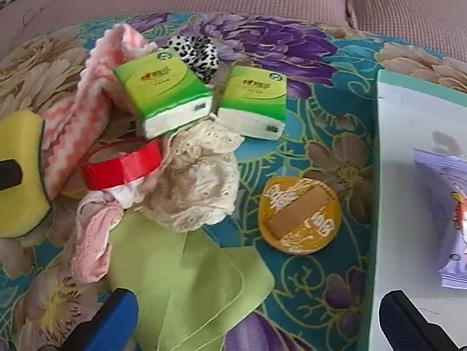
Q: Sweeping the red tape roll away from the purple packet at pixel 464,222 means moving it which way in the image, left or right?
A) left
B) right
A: A) left
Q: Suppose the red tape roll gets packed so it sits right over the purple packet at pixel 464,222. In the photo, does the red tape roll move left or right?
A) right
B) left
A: A) right
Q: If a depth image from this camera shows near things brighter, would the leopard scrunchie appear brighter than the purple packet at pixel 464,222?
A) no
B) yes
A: A) no
